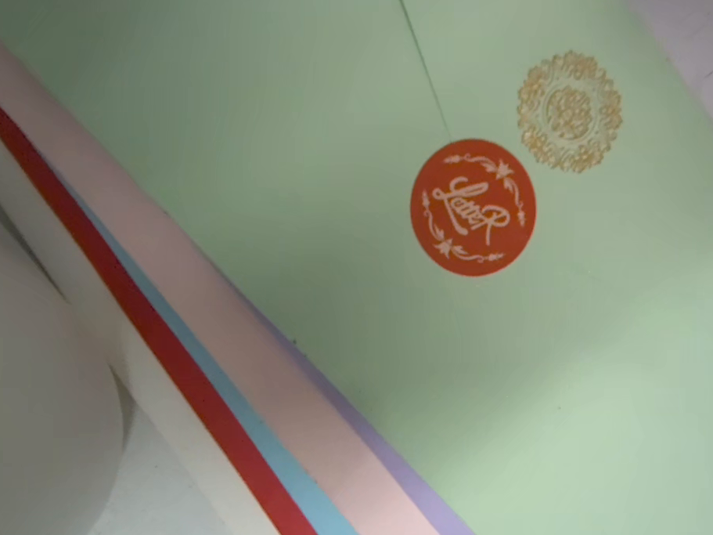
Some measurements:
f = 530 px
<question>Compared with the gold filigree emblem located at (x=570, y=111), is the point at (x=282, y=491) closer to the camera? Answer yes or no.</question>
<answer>No.</answer>
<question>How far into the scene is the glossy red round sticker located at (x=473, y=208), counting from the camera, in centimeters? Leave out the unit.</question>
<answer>13.1</answer>
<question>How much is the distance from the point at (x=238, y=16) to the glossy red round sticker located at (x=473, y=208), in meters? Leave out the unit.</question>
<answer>0.070</answer>
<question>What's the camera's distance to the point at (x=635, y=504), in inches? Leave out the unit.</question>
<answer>5.3</answer>
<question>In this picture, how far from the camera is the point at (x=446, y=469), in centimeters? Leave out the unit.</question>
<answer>14.3</answer>
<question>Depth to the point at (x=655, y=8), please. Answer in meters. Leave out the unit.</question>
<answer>0.118</answer>
